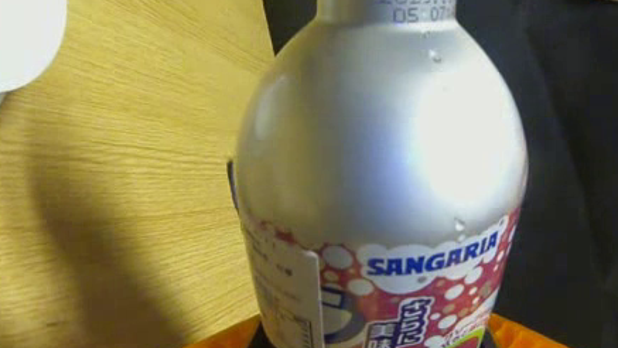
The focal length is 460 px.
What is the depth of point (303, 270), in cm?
8.2
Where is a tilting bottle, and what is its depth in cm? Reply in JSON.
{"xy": [381, 163], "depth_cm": 7.5}
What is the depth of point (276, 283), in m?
0.089
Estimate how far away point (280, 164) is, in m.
0.079
